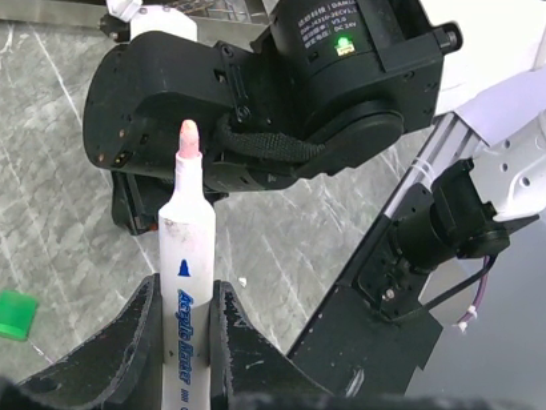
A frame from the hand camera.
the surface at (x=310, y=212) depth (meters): 0.570
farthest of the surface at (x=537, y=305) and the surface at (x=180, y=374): surface at (x=537, y=305)
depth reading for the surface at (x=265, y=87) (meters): 0.269
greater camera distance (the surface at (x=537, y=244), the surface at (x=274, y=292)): surface at (x=537, y=244)
